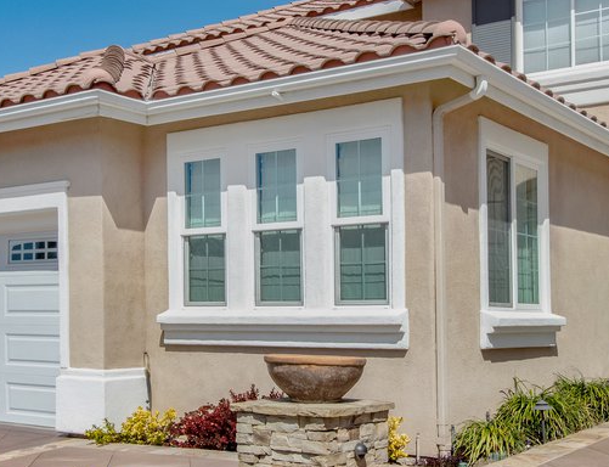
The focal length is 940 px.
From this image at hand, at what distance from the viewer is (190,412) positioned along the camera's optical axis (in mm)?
9994

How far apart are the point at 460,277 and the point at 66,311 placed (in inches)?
171

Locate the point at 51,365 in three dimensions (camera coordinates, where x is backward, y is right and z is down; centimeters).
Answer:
(-1099, -292, 152)

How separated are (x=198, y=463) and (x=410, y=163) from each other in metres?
3.28

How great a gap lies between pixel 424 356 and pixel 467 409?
2.55 ft

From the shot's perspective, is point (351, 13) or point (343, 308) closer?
point (343, 308)

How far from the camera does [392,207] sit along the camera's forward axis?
8805 millimetres

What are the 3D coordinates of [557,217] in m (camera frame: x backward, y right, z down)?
(-11.30, 3.04, -0.20)

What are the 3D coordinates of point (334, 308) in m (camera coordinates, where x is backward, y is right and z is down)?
(-9.17, 0.30, 0.72)

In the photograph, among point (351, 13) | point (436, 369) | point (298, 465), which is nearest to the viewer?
point (298, 465)

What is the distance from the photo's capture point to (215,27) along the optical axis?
15755 millimetres

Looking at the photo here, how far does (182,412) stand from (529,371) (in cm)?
377

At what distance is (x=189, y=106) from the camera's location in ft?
32.5

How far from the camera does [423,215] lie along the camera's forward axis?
861 cm

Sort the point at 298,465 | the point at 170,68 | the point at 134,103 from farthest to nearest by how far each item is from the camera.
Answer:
the point at 170,68 > the point at 134,103 > the point at 298,465

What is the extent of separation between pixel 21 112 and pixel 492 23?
721cm

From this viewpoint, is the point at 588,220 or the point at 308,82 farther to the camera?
the point at 588,220

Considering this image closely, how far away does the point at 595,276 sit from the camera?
1251cm

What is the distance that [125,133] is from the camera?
34.3 ft

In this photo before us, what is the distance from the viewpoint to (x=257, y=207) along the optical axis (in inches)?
386

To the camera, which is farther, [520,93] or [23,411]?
[23,411]

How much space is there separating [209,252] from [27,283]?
2596mm

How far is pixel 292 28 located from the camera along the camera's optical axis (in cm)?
1306
